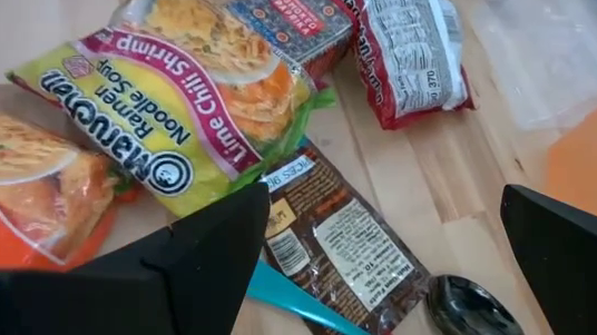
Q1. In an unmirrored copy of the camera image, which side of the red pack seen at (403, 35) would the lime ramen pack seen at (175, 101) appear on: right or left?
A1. left

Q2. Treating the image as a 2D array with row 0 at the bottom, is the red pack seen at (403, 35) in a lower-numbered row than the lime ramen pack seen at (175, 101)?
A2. no

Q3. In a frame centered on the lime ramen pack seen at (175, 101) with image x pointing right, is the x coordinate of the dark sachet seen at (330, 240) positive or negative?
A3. positive

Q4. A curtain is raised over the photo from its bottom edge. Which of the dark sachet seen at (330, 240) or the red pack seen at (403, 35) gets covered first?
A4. the dark sachet

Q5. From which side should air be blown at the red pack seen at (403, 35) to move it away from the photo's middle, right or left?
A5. left

